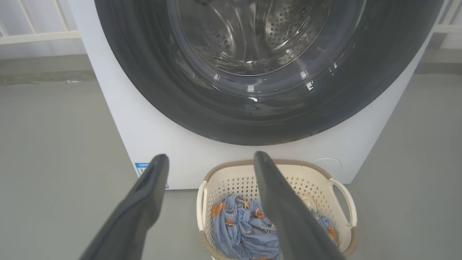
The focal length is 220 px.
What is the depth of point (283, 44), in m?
0.389
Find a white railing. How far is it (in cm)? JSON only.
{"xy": [3, 37], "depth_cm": 99.4}
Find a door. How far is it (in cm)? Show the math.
Position in the image: (130, 55)
Edges: (115, 56), (413, 56)
Span in the image = 413 - 115 = 298 px
True span ≈ 44.1 cm
Distance from the camera = focal length · true span / span in the image = 220 · 44.1 / 298 = 32.6 cm
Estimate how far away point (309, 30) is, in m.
0.371
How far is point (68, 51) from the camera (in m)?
1.128
